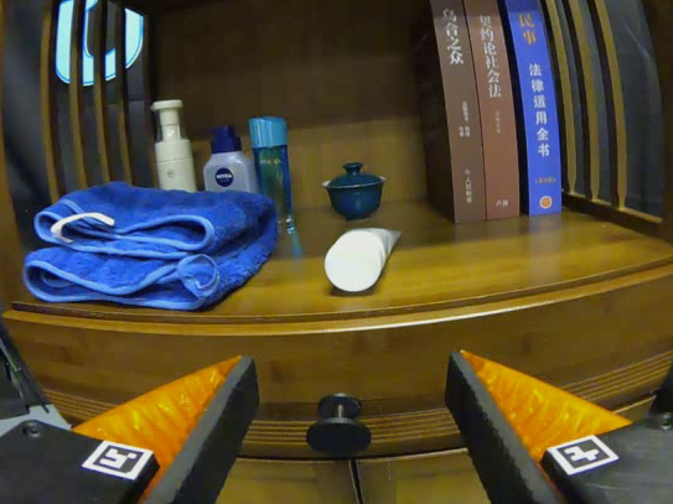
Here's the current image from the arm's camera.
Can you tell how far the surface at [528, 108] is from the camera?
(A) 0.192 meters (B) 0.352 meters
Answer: B
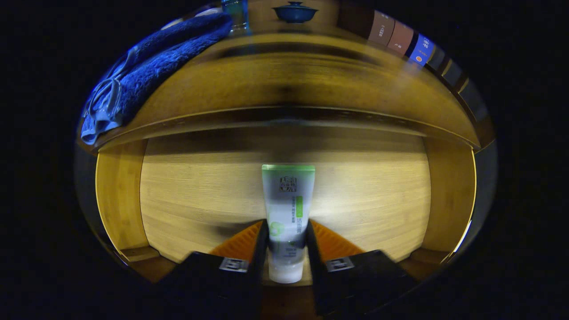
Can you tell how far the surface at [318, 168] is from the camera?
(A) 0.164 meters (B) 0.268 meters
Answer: A
